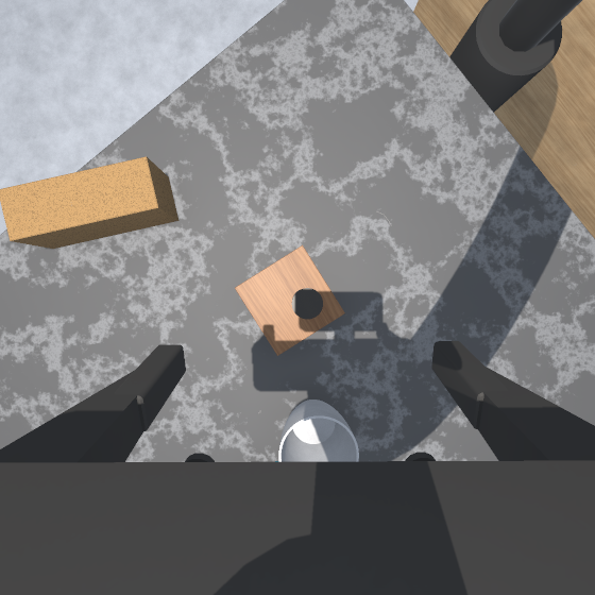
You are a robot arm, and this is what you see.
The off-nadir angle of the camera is 1°.
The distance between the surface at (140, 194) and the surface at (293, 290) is 168 millimetres.
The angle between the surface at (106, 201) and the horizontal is 0°.
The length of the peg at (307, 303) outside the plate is 47 millimetres.
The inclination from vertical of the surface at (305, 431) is 90°.
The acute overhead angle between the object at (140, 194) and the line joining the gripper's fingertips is 12°.
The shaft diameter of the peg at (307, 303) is 28 millimetres.
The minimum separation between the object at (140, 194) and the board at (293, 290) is 95 millimetres.
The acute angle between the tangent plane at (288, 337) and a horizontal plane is 0°.
